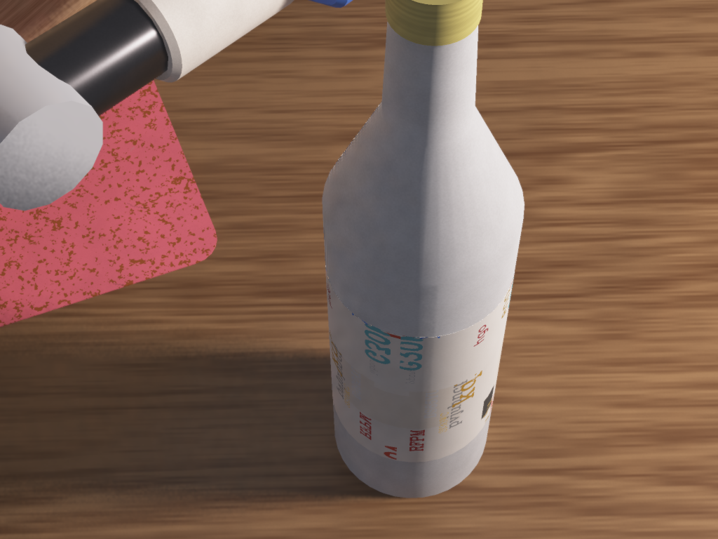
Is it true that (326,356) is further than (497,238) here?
Yes

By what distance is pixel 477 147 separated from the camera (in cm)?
43.2

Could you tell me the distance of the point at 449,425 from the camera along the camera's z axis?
0.55 meters

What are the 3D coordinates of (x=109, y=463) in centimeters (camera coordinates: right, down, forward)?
(-12.3, 9.5, 61.8)

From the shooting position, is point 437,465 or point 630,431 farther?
point 630,431

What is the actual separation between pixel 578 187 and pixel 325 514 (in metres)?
0.24

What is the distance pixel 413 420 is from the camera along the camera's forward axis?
539mm

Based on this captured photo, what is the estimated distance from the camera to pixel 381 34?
77.9 centimetres

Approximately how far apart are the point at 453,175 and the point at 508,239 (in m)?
0.04

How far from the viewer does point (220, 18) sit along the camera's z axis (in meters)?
0.55

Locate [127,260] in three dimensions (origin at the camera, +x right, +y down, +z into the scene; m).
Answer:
(-0.126, -0.005, 0.684)

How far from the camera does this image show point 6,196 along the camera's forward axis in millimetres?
513

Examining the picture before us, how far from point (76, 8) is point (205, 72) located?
0.288 ft

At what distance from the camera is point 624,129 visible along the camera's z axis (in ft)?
2.41

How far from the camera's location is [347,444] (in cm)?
59.4

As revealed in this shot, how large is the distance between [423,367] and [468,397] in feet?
0.14
